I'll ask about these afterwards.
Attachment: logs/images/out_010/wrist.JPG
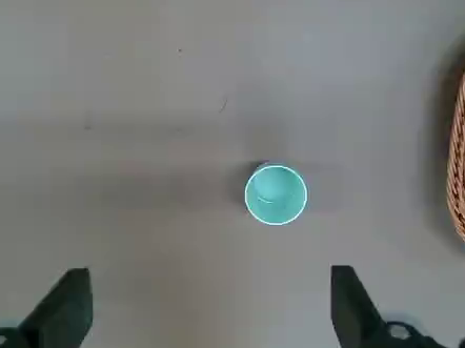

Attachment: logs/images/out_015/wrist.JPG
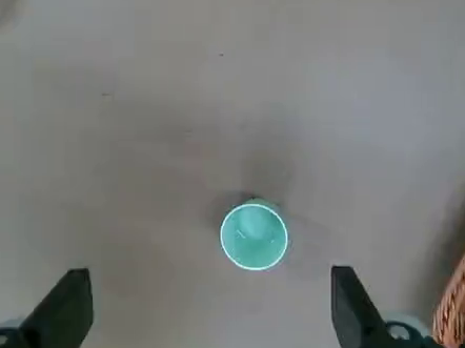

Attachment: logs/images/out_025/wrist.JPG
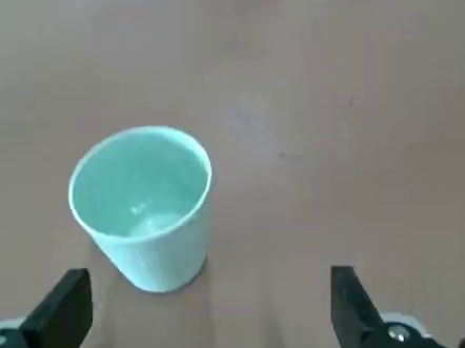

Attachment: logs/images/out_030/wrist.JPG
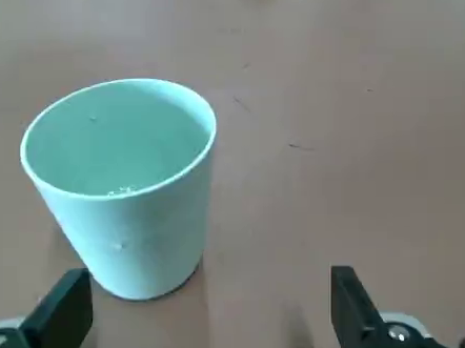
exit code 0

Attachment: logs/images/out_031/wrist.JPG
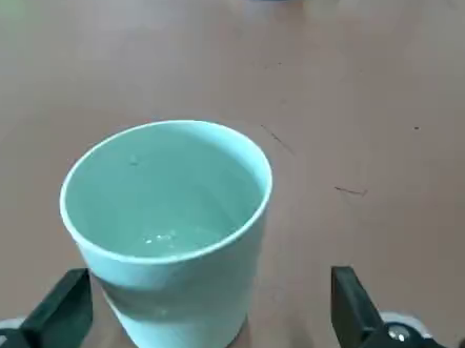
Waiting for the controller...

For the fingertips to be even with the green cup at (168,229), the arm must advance 5.0 cm.
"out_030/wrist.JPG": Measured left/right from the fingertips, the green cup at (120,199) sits 3.0 cm left.
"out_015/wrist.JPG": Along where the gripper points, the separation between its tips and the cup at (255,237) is 35.9 cm.
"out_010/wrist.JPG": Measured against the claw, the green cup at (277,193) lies right.
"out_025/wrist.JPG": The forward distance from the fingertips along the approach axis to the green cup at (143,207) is 12.4 cm.
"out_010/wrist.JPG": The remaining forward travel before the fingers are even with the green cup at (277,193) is 40.8 cm.
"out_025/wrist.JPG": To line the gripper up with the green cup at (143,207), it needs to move 5.6 cm left.
